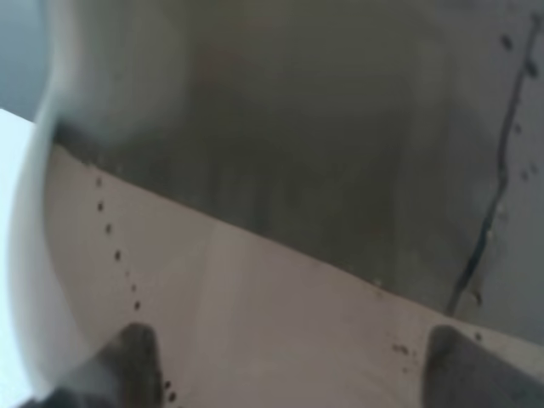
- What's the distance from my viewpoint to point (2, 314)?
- 8.9 inches.
